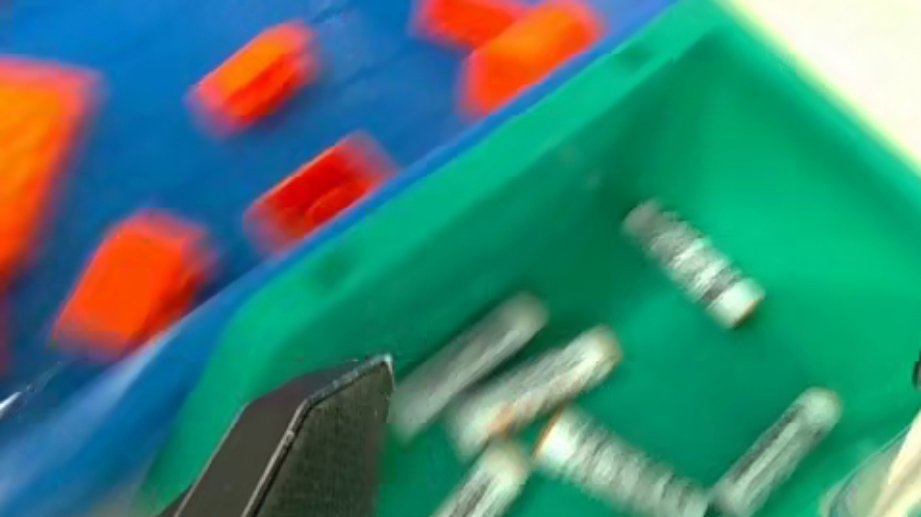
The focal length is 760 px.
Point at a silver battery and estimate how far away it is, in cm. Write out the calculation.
Location: (766, 466)
Endpoints: (759, 436), (795, 468)
Apparent span = √((795 - 759)² + (468 - 436)²) = 48 px
Actual span ≈ 1.5 cm
Depth = focal length · actual span / apparent span = 760 · 1.5 / 48 = 23.8 cm
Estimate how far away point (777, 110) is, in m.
0.199
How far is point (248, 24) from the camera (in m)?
0.255
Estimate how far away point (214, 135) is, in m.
0.235
